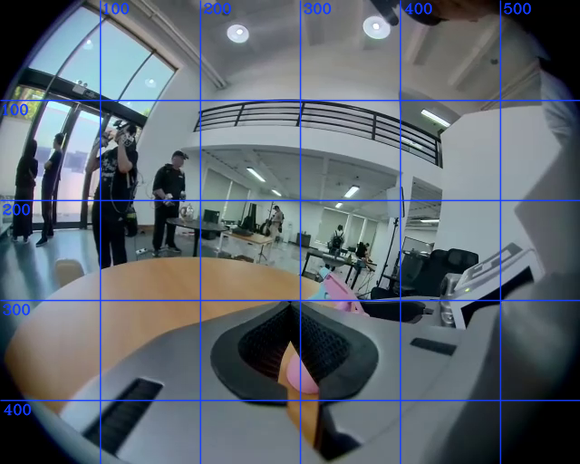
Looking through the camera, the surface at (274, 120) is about 2.24 m away.
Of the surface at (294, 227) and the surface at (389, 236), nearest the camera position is the surface at (389, 236).
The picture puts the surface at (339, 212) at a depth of 5.08 m.
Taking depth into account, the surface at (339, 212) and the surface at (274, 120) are 3.88 m apart.
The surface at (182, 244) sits 2.55 m from the camera.
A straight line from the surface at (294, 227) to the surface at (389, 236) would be 3.68 m long.
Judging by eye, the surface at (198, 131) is 2.63 m from the camera.
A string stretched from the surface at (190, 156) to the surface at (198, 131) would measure 0.75 m.
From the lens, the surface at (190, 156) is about 2.97 m away.
